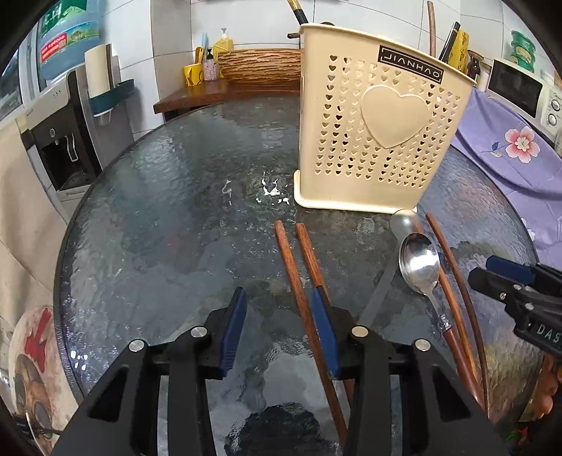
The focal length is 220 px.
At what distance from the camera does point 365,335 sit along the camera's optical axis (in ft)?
0.24

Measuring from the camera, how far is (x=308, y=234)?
0.18m

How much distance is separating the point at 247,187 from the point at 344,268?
0.13 m

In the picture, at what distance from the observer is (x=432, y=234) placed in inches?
7.22

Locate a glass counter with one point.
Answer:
(158, 210)

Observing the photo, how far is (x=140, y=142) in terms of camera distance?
0.32 m

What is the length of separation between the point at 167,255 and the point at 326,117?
162mm

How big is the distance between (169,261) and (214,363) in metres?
0.12

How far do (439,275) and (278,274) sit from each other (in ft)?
0.45

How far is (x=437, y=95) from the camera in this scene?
99 mm

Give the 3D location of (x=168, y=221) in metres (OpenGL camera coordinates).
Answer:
(-0.106, 0.014, -0.185)

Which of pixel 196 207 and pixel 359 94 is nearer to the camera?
pixel 359 94

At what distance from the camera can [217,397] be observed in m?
0.10

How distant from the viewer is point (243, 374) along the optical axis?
107mm

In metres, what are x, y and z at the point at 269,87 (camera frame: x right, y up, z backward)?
(-0.036, 0.488, -0.582)

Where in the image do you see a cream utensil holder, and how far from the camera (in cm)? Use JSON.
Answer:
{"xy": [379, 140], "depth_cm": 14.0}

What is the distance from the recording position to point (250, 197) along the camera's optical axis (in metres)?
0.21

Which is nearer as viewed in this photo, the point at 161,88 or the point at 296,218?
the point at 296,218

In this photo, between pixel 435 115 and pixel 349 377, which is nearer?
pixel 349 377
